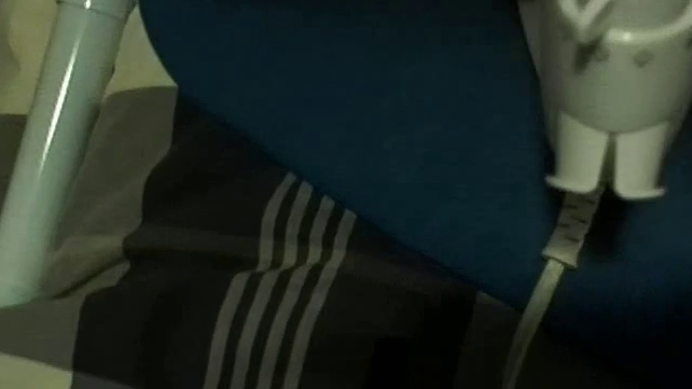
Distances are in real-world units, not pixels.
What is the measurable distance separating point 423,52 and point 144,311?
0.154 meters

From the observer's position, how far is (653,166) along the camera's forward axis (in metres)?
0.160

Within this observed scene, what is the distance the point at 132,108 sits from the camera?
379mm

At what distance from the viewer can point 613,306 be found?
0.284m

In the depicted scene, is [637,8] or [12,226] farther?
[12,226]

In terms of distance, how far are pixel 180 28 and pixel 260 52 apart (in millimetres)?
35

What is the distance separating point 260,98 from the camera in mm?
328

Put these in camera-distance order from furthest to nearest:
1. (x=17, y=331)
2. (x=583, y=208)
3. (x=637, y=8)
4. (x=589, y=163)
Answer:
(x=17, y=331)
(x=583, y=208)
(x=589, y=163)
(x=637, y=8)

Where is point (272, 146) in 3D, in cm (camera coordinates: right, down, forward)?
(-2.8, -1.9, 32.6)

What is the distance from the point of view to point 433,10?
1.015ft

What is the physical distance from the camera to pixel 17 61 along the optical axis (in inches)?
16.65

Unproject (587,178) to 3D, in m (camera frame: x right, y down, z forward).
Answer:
(0.051, -0.004, 0.163)

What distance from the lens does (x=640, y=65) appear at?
0.140 metres

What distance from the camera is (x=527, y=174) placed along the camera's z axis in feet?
0.971

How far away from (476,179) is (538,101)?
3.7cm

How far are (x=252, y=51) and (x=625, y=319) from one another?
180 millimetres

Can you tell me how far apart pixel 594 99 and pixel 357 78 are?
17.4 cm

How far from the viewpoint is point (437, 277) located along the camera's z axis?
31.0 centimetres

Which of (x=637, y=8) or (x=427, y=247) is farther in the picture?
(x=427, y=247)

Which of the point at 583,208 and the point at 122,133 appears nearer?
the point at 583,208

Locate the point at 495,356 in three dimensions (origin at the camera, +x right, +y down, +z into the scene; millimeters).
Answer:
(58, 63, 301)

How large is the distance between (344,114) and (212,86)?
5.6cm

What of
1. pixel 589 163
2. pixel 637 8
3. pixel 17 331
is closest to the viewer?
pixel 637 8
